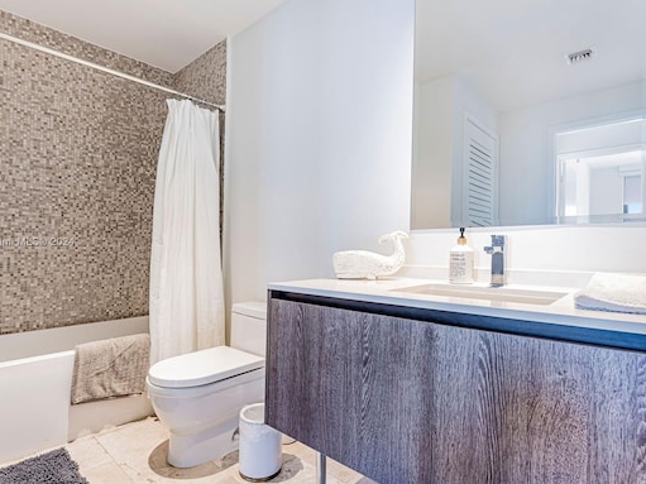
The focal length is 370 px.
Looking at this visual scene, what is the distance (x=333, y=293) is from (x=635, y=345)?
64cm

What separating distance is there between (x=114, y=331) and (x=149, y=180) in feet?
3.62

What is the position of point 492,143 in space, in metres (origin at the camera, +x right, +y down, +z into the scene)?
(0.61, -0.35, 1.34)

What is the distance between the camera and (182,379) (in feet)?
4.83

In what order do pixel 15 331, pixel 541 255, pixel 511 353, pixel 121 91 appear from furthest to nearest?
pixel 121 91 → pixel 15 331 → pixel 541 255 → pixel 511 353

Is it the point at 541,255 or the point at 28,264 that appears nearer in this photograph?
the point at 541,255

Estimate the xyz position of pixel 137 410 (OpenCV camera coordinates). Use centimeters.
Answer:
(-99, 90, 197)

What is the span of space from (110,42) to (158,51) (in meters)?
0.29

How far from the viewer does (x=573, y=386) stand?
66cm

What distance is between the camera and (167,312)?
2.05 metres

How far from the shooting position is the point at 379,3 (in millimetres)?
1636

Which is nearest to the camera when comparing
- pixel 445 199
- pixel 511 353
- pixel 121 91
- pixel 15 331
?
pixel 511 353

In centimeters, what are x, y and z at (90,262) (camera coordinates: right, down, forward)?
(-155, 13, 244)

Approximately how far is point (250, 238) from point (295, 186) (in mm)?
479

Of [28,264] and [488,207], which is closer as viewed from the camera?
[488,207]

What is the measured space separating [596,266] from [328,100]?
130 cm

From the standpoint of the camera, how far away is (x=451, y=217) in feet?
4.67

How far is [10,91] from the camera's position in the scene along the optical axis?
2142 mm

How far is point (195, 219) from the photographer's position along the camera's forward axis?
2.21 metres

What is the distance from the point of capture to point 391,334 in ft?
2.96

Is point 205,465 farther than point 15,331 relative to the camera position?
No

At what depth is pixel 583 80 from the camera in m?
1.16

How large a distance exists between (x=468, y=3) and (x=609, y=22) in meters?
0.48
